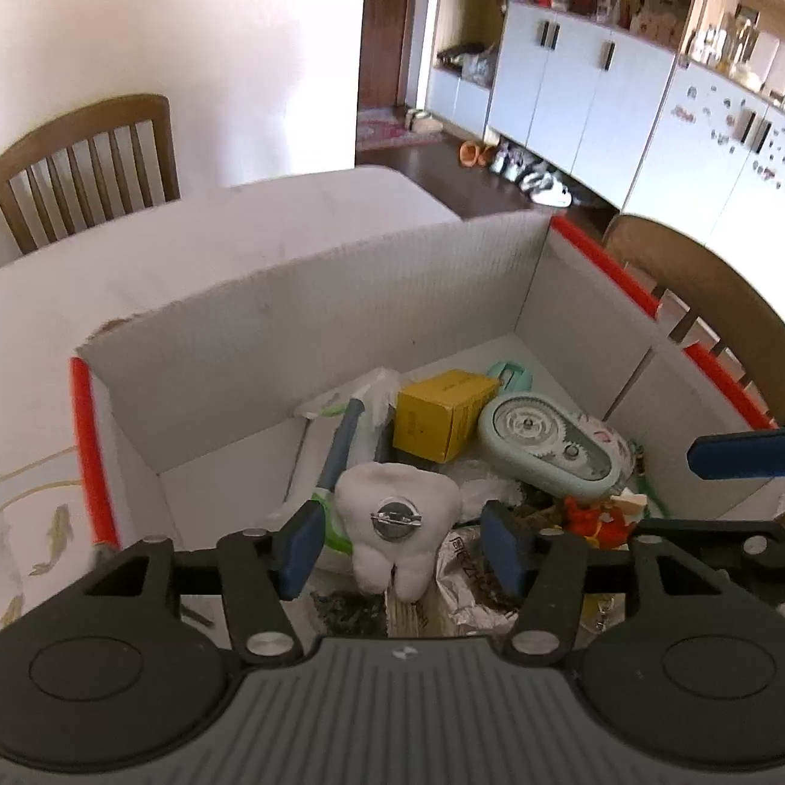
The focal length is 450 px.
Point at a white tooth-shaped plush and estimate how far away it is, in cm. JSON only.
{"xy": [400, 526], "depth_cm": 17.1}
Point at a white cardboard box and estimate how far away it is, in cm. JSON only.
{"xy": [318, 326], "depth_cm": 23.3}
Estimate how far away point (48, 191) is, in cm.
71.3
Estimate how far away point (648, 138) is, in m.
1.433
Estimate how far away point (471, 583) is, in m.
0.184
